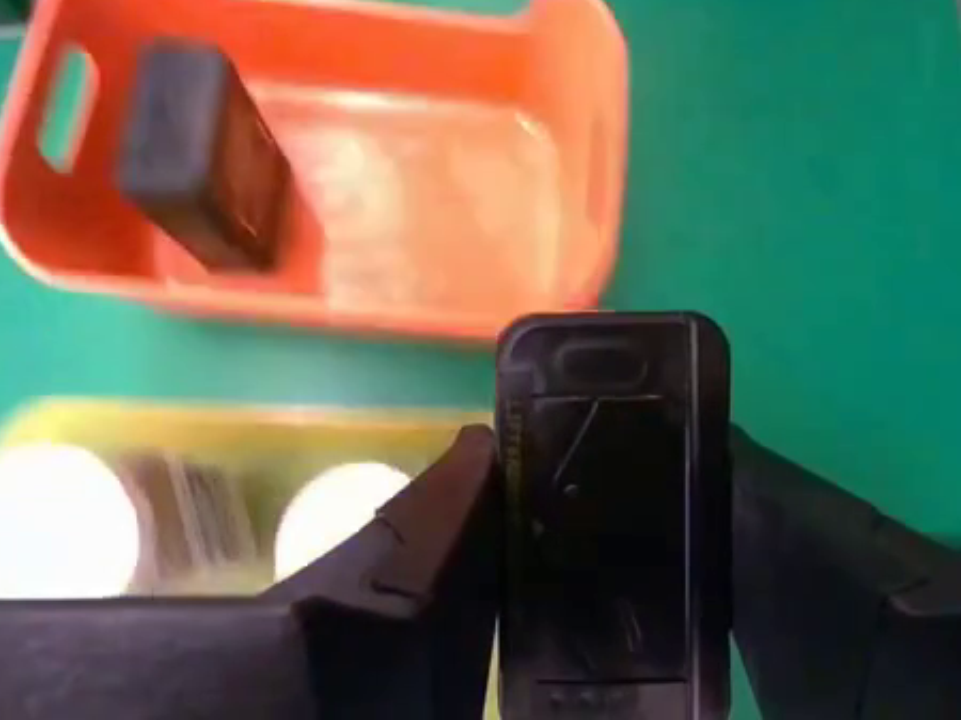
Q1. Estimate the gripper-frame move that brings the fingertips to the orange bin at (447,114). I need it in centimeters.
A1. left by 5.4, up by 4.5, forward by 25.3

